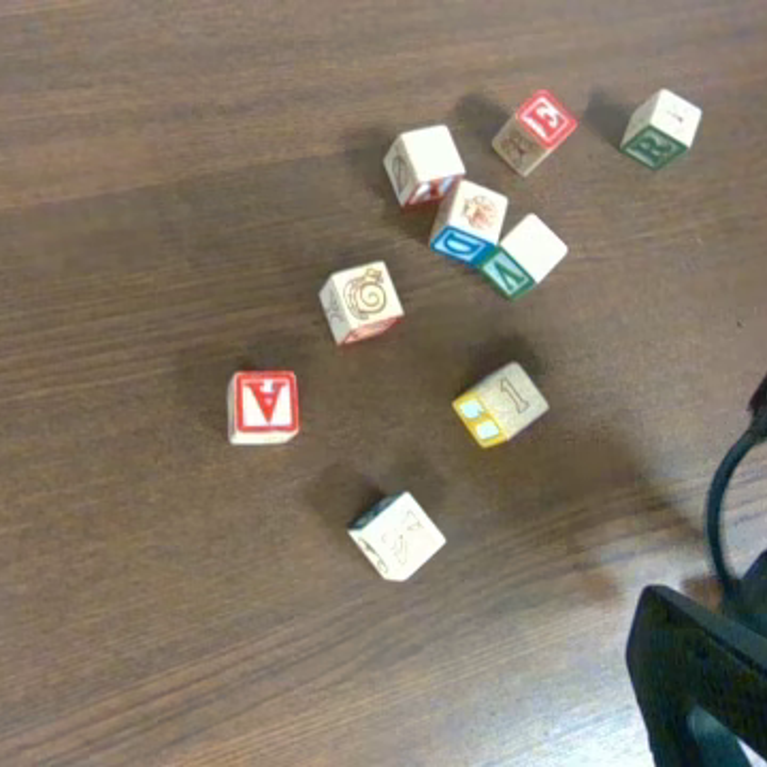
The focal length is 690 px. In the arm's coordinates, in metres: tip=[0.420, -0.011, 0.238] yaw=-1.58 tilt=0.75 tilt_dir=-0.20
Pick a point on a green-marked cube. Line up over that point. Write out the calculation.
Green-marked cube: at (661, 131)
Where the gripper would land: (200, 593)
Error right in the picture ≈ 0.268 m
Error up in the picture ≈ 0.271 m
Picture right, in the arm's axes = (cos(yaw), sin(yaw)) = (cos(-1.58), sin(-1.58)) = (-0.009, -1.000)
Picture up, in the arm's axes = (-sin(yaw), cos(yaw)) = (1.000, -0.009)
Move = error right × picture right + error up × picture up = 0.268 × (-0.009, -1.000) + 0.271 × (1.000, -0.009) = (0.269, -0.270) m
New position = tip + move = (0.420, -0.011) + (0.269, -0.270) = (0.689, -0.281) m
Distance to move = √(0.269² + (-0.270)²) = 0.381 m
Lined up to begin with (within 0.02 m)? 0.381 ≥ 0.02, so no
